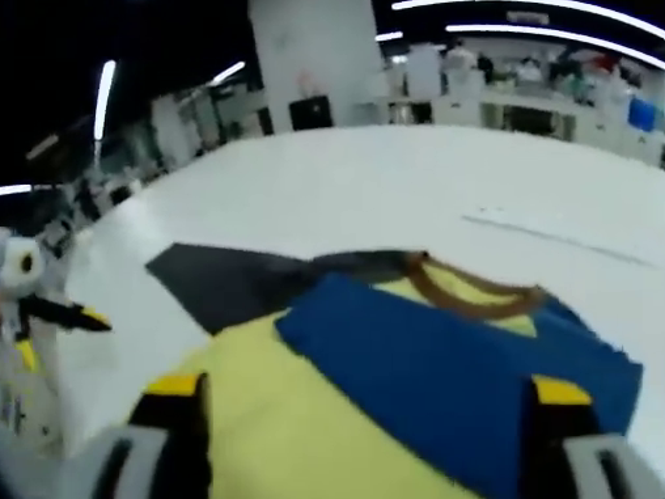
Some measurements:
Operator: So how far away from us is the brown collar at (470, 288) in this picture in inches? A rough figure will do.
Robot: approximately 9 inches
Operator: So how far away from us is the blue sleeve at (454, 371) in this picture in inches? A rough figure will do.
Robot: approximately 6 inches
Operator: So how far away from us is pixel (410, 88) in this picture in inches? A rough figure will do.
Robot: approximately 78 inches
Operator: So how far away from us is pixel (272, 172) in this picture in inches? A rough figure will do.
Robot: approximately 28 inches
Operator: So how far away from us is pixel (323, 25) in this picture in inches? A rough figure will do.
Robot: approximately 82 inches
Operator: So how far away from us is pixel (348, 321) in this picture in inches? A rough figure will do.
Robot: approximately 9 inches
